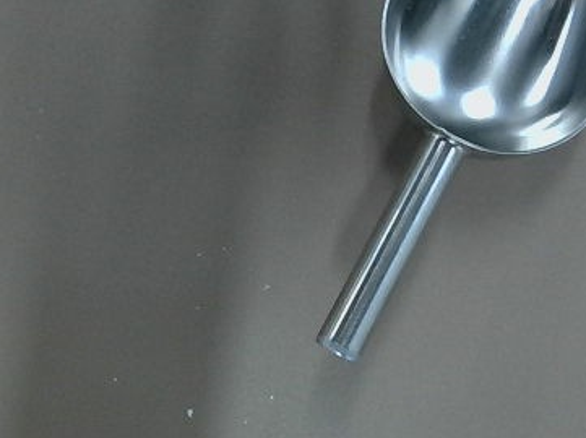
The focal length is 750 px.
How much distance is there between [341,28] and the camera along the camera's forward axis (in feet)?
1.110

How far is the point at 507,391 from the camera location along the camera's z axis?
0.339 meters

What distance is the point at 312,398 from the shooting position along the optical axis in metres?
0.344

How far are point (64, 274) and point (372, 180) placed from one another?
144 mm

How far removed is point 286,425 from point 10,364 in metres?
0.126

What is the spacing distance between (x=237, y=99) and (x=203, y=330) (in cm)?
10.5

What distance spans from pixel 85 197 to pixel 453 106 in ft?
0.552

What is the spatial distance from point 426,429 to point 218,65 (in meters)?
0.190

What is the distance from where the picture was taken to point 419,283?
13.35 inches

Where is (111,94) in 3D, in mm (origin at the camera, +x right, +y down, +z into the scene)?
(-81, -56, 344)

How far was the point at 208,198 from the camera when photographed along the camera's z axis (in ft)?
1.126

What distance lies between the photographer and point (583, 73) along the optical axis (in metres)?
0.297

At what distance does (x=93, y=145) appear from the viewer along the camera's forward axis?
0.345m

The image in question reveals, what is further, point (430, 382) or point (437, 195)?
point (430, 382)

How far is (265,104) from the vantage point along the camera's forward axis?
340 millimetres

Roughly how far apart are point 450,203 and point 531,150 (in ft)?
0.193

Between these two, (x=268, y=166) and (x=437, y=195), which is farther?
(x=268, y=166)

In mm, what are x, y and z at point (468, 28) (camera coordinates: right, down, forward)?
(72, -79, 304)

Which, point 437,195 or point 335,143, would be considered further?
point 335,143

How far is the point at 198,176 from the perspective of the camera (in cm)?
34.3

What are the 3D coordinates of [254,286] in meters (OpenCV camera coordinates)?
(-0.017, 0.030, 0.343)
